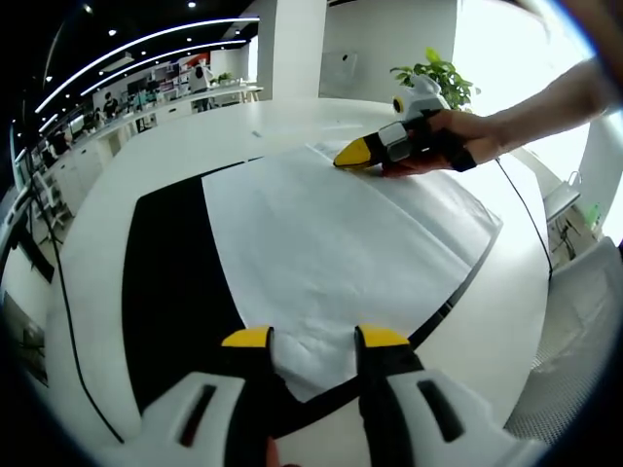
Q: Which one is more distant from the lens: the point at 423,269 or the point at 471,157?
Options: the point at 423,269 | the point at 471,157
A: the point at 471,157
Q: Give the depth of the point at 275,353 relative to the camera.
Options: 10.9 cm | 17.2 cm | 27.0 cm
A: 10.9 cm
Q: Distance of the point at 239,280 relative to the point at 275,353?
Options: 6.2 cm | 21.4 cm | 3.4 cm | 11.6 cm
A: 6.2 cm
